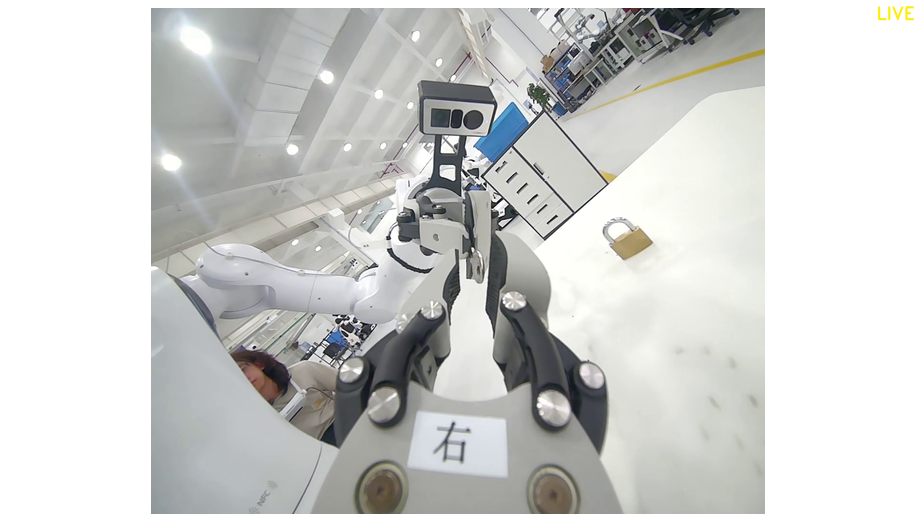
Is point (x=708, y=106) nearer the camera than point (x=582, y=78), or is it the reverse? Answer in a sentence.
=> Pretty sure it's point (x=708, y=106).
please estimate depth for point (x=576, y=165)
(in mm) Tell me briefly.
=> Estimated at 1853 mm.
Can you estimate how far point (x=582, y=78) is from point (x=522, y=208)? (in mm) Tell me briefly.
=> Just about 5136 mm.
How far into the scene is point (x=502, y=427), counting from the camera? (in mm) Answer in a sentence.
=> The depth is 63 mm.
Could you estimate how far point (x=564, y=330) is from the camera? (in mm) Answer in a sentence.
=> It's 318 mm away.
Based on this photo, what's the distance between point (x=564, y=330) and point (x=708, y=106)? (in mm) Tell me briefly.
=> Somewhere around 487 mm.
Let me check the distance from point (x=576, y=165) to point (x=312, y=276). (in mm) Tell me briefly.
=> 1981 mm or so.
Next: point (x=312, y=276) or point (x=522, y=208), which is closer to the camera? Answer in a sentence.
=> Pretty sure it's point (x=312, y=276).
